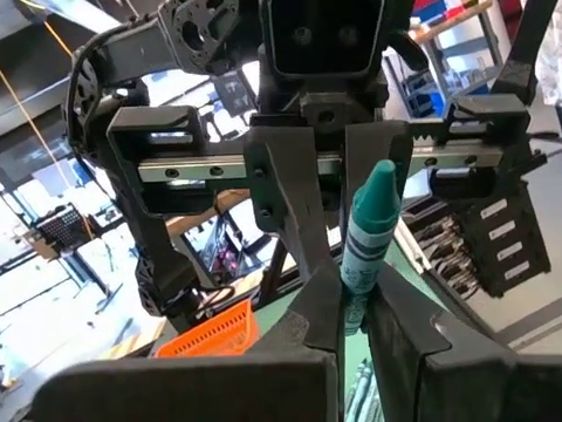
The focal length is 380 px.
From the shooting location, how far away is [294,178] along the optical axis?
169 mm

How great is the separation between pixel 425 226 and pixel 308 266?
1.645ft

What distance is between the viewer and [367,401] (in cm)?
35.2

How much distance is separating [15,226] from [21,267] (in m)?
0.367

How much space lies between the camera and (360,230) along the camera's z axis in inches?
3.01

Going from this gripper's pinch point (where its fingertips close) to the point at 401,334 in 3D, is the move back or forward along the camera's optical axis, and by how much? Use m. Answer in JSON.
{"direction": "back", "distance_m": 0.043}

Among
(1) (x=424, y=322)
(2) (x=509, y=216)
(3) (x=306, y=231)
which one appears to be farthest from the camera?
(2) (x=509, y=216)

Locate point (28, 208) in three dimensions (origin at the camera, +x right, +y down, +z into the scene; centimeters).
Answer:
(-220.8, -2.4, 356.6)

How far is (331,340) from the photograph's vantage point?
6.2cm

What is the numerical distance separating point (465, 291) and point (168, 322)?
1.667 ft

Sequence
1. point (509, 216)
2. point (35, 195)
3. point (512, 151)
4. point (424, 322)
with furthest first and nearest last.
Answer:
point (35, 195) → point (509, 216) → point (512, 151) → point (424, 322)

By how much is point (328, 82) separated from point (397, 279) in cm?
12.5

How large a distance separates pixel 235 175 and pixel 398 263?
418 millimetres

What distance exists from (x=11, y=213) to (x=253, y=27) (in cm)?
399.5

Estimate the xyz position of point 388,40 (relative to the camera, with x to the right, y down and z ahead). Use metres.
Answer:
(0.050, -0.079, 0.173)

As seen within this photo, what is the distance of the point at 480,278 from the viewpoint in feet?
2.017

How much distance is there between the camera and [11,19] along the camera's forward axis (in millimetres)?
3342

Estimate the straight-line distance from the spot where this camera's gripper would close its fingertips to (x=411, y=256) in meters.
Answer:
0.424

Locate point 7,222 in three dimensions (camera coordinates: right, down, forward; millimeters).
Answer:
(-2351, 98, 3519)

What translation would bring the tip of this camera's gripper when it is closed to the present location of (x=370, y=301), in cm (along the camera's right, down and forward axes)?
(-0.1, 0.1, -2.1)

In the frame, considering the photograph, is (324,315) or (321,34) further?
(321,34)

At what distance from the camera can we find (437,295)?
0.445 meters

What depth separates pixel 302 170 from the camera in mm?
169

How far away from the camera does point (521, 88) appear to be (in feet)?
1.678

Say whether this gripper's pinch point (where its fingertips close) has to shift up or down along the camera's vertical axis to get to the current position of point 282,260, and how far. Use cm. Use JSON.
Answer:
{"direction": "down", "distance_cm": 5.8}

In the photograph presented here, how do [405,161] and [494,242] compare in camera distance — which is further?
[494,242]

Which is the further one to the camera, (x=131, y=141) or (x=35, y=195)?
(x=35, y=195)
